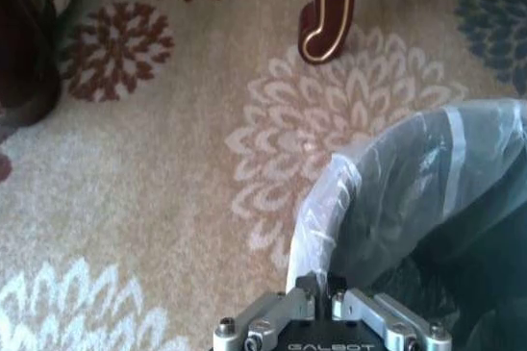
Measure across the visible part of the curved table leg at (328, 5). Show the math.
Real size ≈ 7.6 cm
Opposite edges: (312, 3), (353, 8)
Size in the image = √((353 − 312)² + (8 − 3)²) = 41 px
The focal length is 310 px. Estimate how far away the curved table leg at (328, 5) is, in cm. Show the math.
Depth = focal length × real size ÷ size in the image = 310 × 7.6 ÷ 41 = 57.5 cm
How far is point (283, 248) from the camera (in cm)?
48.6
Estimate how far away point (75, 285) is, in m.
0.47
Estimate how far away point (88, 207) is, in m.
0.52
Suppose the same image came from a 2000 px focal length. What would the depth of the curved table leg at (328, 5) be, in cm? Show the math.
Depth = focal length × real size ÷ size in the image = 2000 × 7.6 ÷ 41 = 370.7 cm
